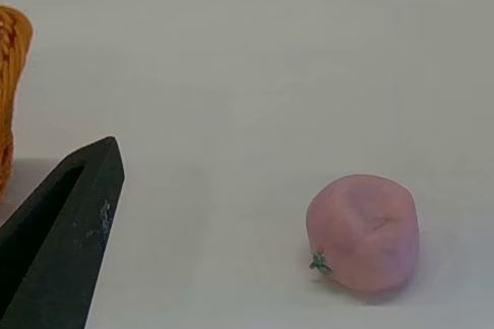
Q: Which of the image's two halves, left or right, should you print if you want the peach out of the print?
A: left
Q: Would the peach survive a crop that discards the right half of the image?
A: no
